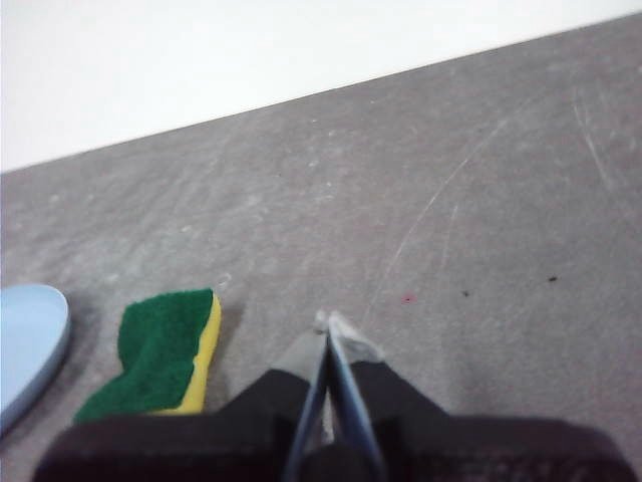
- Would the light blue plate at x=34, y=310 sit on the left once the photo is rotated through 180 degrees?
= no
- To push the sponge at x=168, y=335 off the farther of the photo's left and right edges, which side of it do I poke, right or left?
= left
